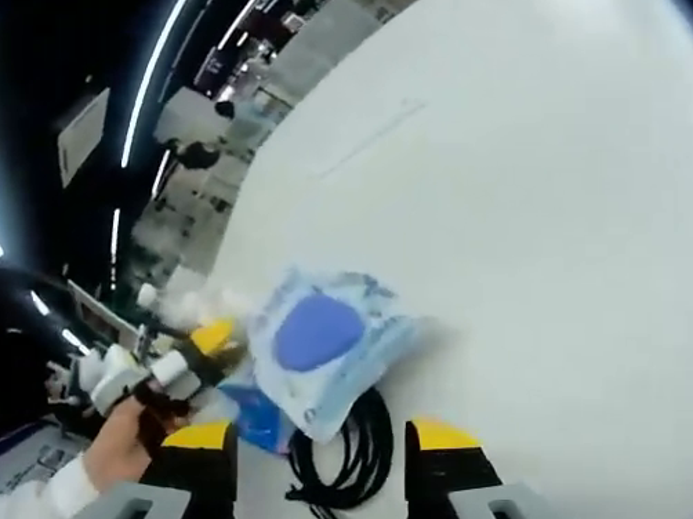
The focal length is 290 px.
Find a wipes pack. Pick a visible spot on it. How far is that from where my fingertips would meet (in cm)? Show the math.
Where the fingertips would meet: pixel (337, 411), depth ≈ 12.8 cm
Wipes pack: pixel (330, 331), depth ≈ 23.1 cm
Ahead = object depth − fingertip depth = 23.1 − 12.8 = 10.3 cm
Right of the fingertips ≈ 0.2 cm
Down from the fingertips ≈ -2.4 cm
Distance = √(ahead² + right² + down²) = √(10.3² + 0.2² + (-2.4)²) = 10.6 cm
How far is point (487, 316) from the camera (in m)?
0.158
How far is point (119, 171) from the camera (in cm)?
374.8
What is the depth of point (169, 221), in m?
4.560
